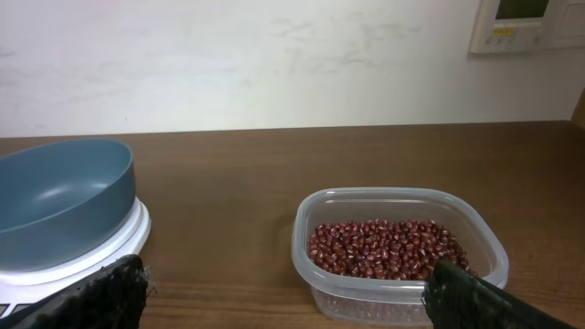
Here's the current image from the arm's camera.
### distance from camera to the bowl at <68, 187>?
36.1 centimeters

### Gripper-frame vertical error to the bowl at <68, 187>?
down by 10.5 centimeters

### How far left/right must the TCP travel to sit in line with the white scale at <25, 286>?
left by 24.6 centimeters

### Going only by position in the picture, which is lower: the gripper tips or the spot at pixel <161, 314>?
the spot at pixel <161, 314>

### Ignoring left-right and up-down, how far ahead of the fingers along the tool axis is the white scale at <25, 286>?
12.7 centimeters

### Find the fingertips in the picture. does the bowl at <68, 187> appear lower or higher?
higher

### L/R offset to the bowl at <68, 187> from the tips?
left by 27.4 centimeters

